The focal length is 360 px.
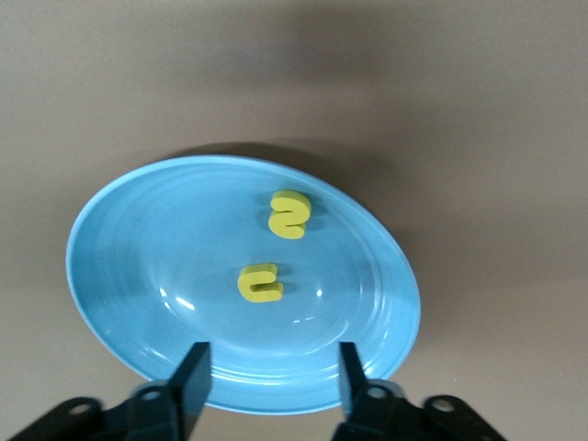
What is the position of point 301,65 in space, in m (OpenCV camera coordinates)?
(0.002, -0.067, 0.151)

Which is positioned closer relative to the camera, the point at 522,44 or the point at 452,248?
the point at 522,44

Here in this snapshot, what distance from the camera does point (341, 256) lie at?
0.639ft

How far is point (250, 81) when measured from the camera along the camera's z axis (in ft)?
0.510

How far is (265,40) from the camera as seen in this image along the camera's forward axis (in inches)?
5.76

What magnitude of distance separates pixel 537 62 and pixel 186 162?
0.490ft

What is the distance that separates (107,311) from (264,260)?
104 millimetres

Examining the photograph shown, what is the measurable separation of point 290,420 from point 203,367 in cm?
18.7

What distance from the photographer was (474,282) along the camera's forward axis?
0.677 ft

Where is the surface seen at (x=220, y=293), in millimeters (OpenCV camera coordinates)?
(-47, 42, 218)

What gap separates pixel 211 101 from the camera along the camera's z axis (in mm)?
161

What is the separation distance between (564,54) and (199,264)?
19.8cm

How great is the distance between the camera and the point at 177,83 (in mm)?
158

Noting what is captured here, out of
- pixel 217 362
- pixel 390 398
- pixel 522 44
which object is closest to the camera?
pixel 390 398

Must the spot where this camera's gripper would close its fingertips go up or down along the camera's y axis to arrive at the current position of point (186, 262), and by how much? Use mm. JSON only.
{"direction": "up", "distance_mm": 40}

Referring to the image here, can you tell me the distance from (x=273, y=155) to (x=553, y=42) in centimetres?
12.4

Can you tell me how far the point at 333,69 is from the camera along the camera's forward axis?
5.93 inches

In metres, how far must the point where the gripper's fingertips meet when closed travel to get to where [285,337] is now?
0.072

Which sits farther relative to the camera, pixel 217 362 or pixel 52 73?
pixel 217 362

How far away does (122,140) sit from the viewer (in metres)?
0.175

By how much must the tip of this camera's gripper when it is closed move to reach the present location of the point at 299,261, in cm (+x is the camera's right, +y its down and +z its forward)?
(1.2, -4.2, 3.6)

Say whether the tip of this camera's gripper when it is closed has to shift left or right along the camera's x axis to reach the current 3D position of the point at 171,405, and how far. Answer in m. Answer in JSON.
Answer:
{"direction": "left", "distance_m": 0.028}

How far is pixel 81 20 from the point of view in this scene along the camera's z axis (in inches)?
5.79

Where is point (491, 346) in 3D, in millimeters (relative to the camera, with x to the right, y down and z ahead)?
(129, 81, 235)

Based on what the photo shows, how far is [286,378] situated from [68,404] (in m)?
0.167

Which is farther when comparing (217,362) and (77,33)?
(217,362)

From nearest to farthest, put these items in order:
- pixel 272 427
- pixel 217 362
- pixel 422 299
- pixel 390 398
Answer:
pixel 390 398
pixel 422 299
pixel 217 362
pixel 272 427
